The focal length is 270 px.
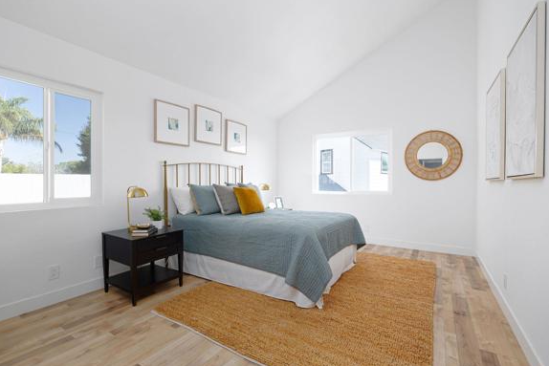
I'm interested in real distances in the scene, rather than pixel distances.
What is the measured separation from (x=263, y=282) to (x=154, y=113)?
7.64ft

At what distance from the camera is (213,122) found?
403 cm

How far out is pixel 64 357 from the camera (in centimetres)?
161

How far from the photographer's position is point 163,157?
330 cm

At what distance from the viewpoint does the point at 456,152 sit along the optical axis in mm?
3911

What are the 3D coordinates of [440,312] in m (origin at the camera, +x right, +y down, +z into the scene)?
(1.37, 1.07, 2.21)

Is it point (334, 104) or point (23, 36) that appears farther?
point (334, 104)

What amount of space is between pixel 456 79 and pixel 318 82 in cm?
210

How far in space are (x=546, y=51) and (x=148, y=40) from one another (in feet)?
10.3

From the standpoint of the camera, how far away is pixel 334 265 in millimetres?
2667

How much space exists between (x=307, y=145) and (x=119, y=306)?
4.02m

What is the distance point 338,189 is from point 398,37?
2693mm

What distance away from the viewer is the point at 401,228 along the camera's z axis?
4308mm

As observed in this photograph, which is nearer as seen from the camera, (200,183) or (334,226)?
(334,226)

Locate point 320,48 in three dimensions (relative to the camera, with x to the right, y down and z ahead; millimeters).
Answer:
(679, -1982, 3934)

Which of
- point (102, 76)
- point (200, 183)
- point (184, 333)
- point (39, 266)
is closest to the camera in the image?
point (184, 333)

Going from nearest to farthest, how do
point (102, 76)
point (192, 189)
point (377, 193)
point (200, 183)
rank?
point (102, 76)
point (192, 189)
point (200, 183)
point (377, 193)

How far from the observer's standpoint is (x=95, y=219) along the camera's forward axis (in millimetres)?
2626

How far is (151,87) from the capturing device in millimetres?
3159

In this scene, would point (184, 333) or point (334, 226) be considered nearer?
point (184, 333)

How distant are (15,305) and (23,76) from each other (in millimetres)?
1868

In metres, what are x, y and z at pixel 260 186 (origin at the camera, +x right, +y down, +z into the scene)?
(-0.26, 0.07, 4.90)

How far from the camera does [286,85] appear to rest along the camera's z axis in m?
4.56
